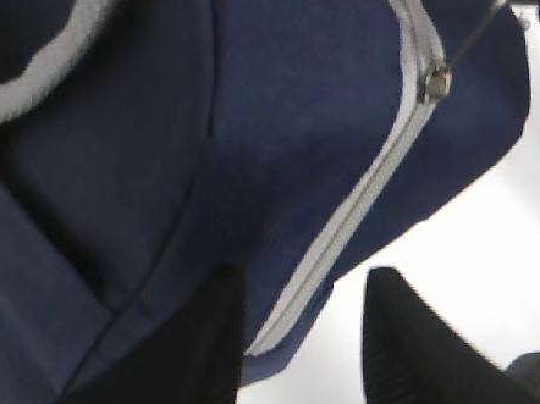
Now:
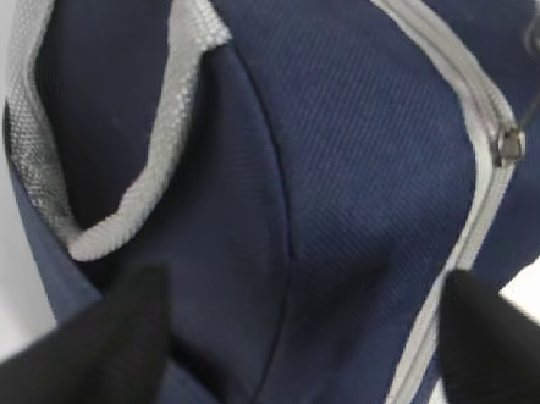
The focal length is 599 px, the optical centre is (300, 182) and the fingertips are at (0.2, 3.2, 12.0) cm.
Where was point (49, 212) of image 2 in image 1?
out of view
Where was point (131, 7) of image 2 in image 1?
out of view
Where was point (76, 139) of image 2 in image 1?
out of view
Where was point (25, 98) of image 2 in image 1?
out of view
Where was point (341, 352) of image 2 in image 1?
[234, 258]
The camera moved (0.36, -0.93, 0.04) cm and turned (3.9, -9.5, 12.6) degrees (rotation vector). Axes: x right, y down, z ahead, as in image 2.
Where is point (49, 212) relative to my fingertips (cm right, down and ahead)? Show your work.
Match in image 1: out of view, so can't triangulate
Depth by eye ≈ 21.2 cm
Right of the camera = (x - centre x) · depth / focal length = (49 - 300) · 21.2 / 599 = -8.9 cm
Down from the camera = (y - centre y) · depth / focal length = (212 - 182) · 21.2 / 599 = 1.1 cm
Offset = (right, down, depth) - fingertips = (-8.9, 1.1, 21.2) - (0.2, 3.2, 12.0) = (-9.1, -2.1, 9.2) cm
Would the fingertips close on that exact spot? no
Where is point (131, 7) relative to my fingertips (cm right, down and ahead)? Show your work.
Match in image 1: out of view, so can't triangulate
Depth by eye ≈ 18.0 cm
Right of the camera = (x - centre x) · depth / focal length = (131 - 300) · 18.0 / 599 = -5.1 cm
Down from the camera = (y - centre y) · depth / focal length = (7 - 182) · 18.0 / 599 = -5.3 cm
Offset = (right, down, depth) - fingertips = (-5.1, -5.3, 18.0) - (0.2, 3.2, 12.0) = (-5.3, -8.5, 6.0) cm
Would the fingertips close on that exact spot? no
